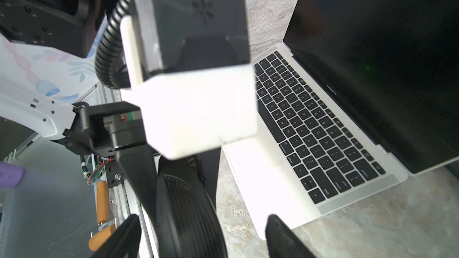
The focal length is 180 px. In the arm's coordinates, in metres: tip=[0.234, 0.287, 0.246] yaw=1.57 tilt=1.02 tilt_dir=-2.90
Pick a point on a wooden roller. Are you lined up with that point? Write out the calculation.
Wooden roller: pixel (103, 204)
Spot straight below the gripper: (260, 228)
Gap right in the image: about -0.334 m
Gap up in the image: about 0.044 m
Image right, in the arm's axes = (cos(yaw), sin(yaw)) = (cos(1.57), sin(1.57)) = (0.001, 1.000)
Image up, in the arm's axes = (-sin(yaw), cos(yaw)) = (-1.000, 0.001)
Move = gap right * image right + gap up * image up = -0.334 * (0.001, 1.000) + 0.044 * (-1.000, 0.001) = (-0.044, -0.334) m
New position = tip + move = (0.234, 0.287) + (-0.044, -0.334) = (0.190, -0.047) m
Distance to move = sqrt((-0.044)^2 + (-0.334)^2) = 0.337 m
Lined up (within 0.02 m)? 0.337 >= 0.02, so no
